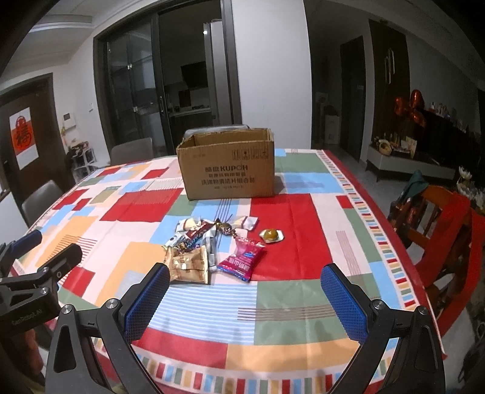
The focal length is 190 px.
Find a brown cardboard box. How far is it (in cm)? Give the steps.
Pixel: (224, 164)
Endpoints: (179, 167), (274, 161)
Size in the image = sqrt((274 - 179)**2 + (167 - 161)**2) = 95 px
Actual size ~ 22.8 cm
Distance from the camera = focal length * actual size / size in the image = 190 * 22.8 / 95 = 45.6 cm
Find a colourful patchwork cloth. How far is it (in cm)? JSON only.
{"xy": [272, 334], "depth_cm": 20.5}
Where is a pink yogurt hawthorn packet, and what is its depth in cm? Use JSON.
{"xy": [239, 264], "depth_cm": 28.7}
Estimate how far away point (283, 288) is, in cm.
26.3
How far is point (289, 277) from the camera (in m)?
0.280
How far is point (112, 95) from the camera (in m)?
1.374
